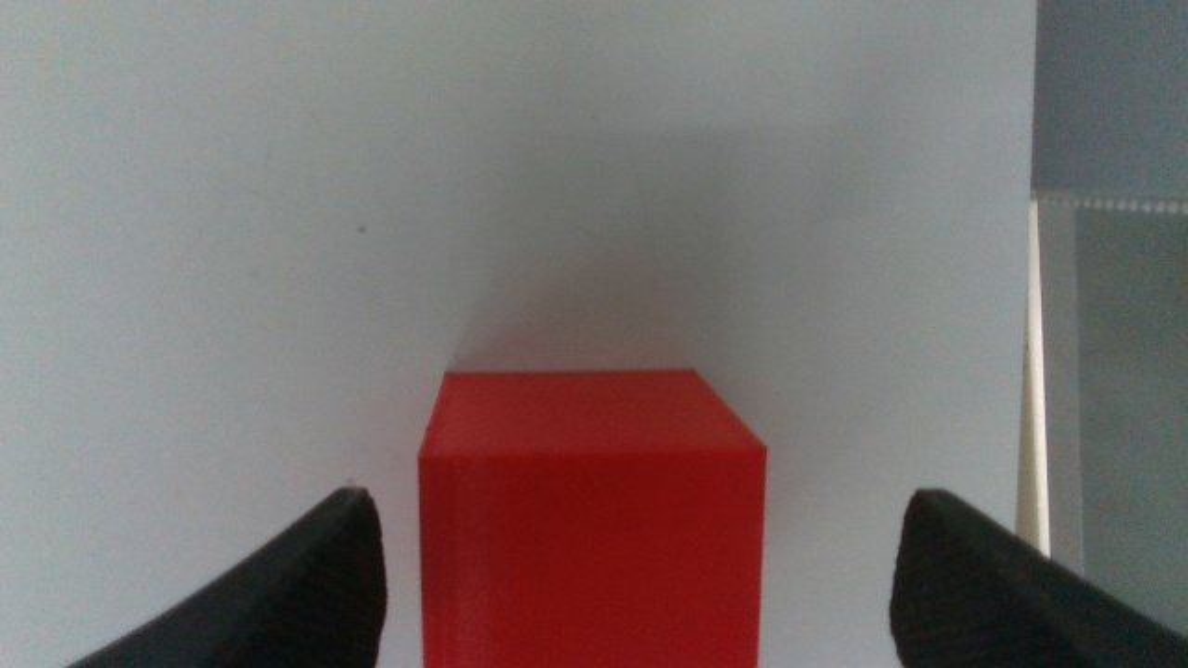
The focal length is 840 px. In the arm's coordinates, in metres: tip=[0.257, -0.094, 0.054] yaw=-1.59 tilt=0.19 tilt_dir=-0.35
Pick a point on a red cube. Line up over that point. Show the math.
Red cube: pixel (591, 511)
Where the gripper would land: (638, 544)
Offset right in the picture ≈ -0.006 m
Offset up in the picture ≈ 0.006 m
Picture right, in the arm's axes = (cos(yaw), sin(yaw)) = (cos(-1.59), sin(-1.59)) = (-0.019, -1.000)
Picture up, in the arm's axes = (-sin(yaw), cos(yaw)) = (1.000, -0.019)
Move = offset right × picture right + offset up × picture up = -0.006 × (-0.019, -1.000) + 0.006 × (1.000, -0.019) = (0.006, 0.006) m
Target = tip + move = (0.257, -0.094) + (0.006, 0.006) = (0.263, -0.088) m
Length of the move = √(0.006² + 0.006²) = 0.008 m
Lined up already (within 0.02 m)? 0.008 < 0.02, so yes
